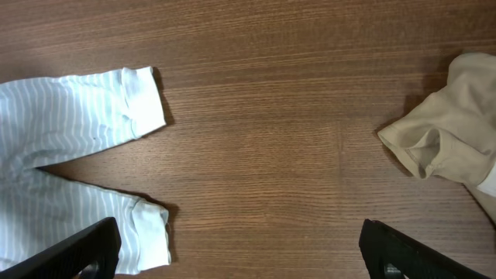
| hand lateral shift for the garment located at <71, 115> | 19.9 centimeters to the left |
| gripper-frame vertical shift to the white cuff located at <138, 82> | 1.4 centimeters up |
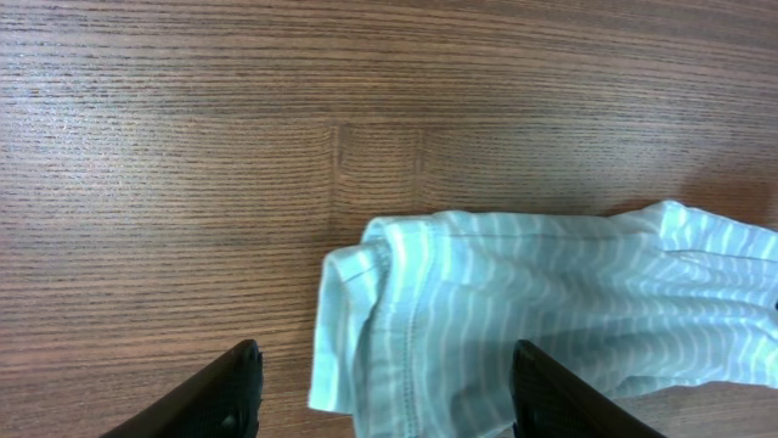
| hand lateral shift for the striped cloth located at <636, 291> | 13.0 centimeters to the right |
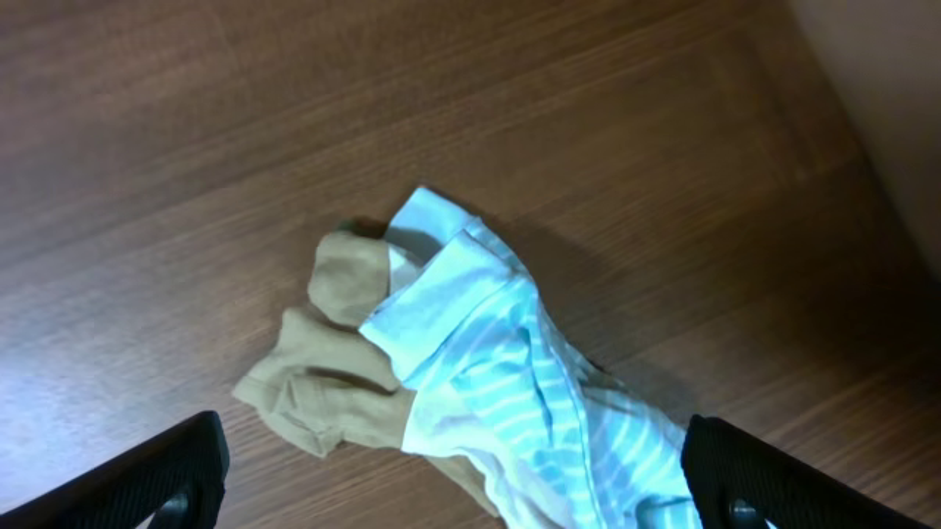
| hand lateral shift for the garment located at <321, 388> | 6.9 centimeters to the left |
